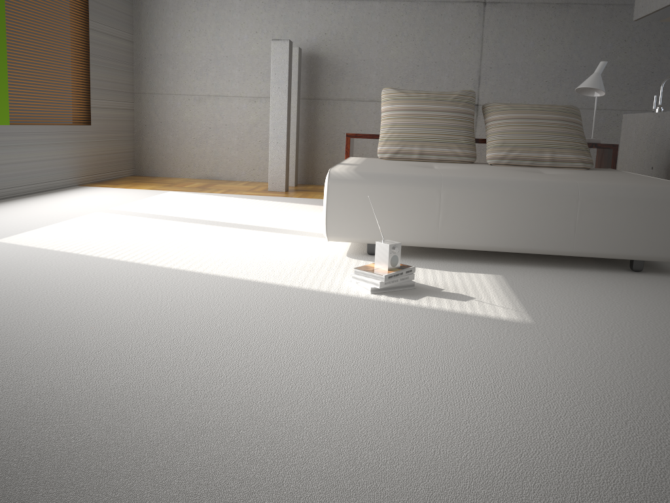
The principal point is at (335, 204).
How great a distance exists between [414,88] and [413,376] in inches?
226

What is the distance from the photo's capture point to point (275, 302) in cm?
256

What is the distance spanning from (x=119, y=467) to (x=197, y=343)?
75 centimetres

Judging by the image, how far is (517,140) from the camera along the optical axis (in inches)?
176

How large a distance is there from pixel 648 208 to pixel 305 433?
8.56 ft

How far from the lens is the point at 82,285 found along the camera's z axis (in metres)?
2.69

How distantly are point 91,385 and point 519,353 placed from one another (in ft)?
4.70

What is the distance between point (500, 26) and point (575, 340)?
18.3 feet

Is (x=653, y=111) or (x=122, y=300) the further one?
(x=653, y=111)

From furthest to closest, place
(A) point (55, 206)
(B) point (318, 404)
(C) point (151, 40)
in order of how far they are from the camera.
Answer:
(C) point (151, 40) > (A) point (55, 206) > (B) point (318, 404)

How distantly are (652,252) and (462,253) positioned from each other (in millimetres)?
1075

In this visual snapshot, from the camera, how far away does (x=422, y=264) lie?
3.36 meters

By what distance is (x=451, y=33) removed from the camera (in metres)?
7.06

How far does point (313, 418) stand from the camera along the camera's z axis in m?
1.56

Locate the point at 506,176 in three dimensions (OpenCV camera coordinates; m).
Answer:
(1.03, -0.17, 3.47)

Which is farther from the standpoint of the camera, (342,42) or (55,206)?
(342,42)

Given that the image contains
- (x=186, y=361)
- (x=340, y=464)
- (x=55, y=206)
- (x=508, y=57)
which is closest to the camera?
(x=340, y=464)

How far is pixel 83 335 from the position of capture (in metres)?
2.09

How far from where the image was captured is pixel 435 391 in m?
1.75

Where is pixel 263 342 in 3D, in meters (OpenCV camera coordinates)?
(-0.26, 0.50, 2.09)

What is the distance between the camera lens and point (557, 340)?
223cm

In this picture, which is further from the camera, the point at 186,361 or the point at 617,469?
the point at 186,361

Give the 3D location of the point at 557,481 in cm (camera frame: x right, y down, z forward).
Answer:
(51, 63, 133)
